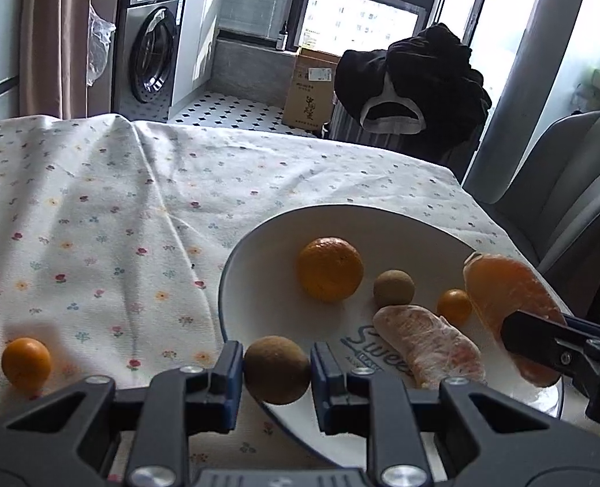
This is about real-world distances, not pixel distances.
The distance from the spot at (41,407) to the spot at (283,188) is 31.7 centimetres.
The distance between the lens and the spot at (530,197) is 109.2 centimetres.
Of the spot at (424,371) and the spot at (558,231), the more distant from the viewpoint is the spot at (558,231).
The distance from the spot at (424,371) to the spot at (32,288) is 23.0 centimetres.
